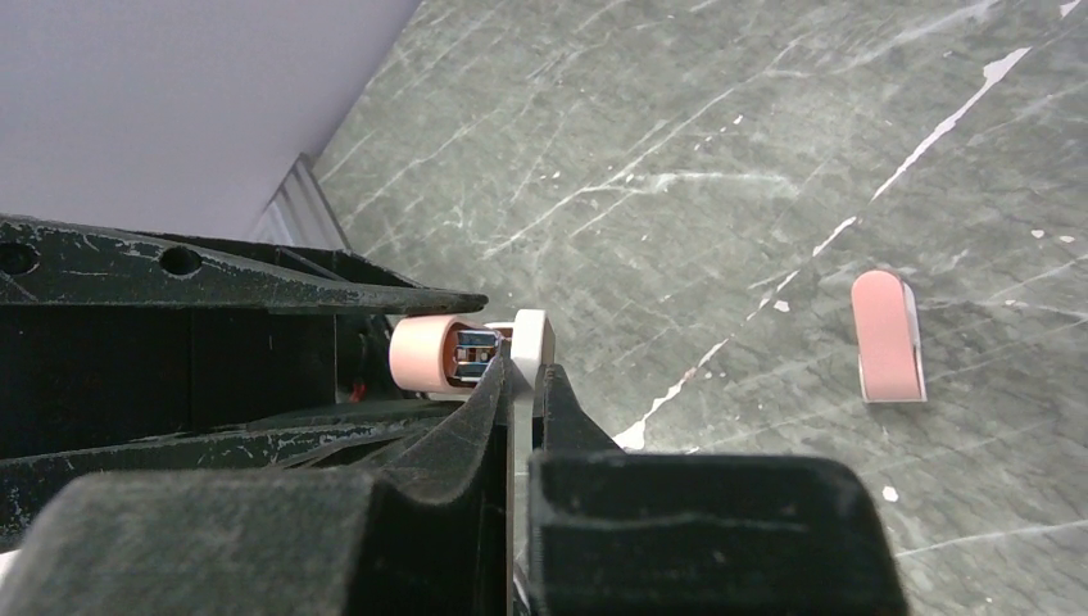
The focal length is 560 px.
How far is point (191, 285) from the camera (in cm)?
14.7
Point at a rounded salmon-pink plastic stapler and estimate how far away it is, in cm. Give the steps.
Position in the image: (882, 295)
Opposite edges: (880, 270), (894, 402)
Apparent size = sqrt((894 - 880)^2 + (402 - 270)^2) = 133 px
Actual size ≈ 6.4 cm
Distance = focal length * actual size / apparent size = 560 * 6.4 / 133 = 26.9 cm
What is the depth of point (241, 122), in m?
0.61
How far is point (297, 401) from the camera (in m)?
0.20
